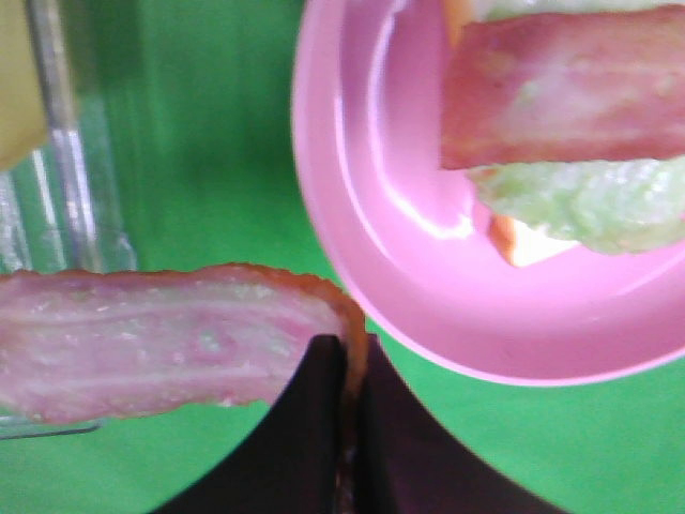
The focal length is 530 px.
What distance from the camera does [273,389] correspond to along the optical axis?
13.9 cm

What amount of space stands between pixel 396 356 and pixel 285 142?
10.4 centimetres

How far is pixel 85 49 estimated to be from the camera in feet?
0.517

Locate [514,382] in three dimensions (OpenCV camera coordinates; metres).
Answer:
(0.063, 0.054, 0.193)

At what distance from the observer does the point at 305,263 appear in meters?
0.199

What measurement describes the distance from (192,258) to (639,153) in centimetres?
15.1

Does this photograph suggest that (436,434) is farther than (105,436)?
No

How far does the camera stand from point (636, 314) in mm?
211

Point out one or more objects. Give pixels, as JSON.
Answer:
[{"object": "strip", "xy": [161, 344]}]

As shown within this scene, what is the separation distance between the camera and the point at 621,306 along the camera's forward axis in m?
0.213

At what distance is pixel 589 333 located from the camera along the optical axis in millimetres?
210

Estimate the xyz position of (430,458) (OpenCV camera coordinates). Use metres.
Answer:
(0.012, 0.030, 0.071)

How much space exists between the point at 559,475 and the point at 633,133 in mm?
193

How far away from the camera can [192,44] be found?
0.160 m

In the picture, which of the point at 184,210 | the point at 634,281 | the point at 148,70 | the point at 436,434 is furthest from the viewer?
the point at 634,281

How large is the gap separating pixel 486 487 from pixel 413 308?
123 mm

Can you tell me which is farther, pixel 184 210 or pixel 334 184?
pixel 184 210

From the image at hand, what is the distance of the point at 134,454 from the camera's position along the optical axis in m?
0.227
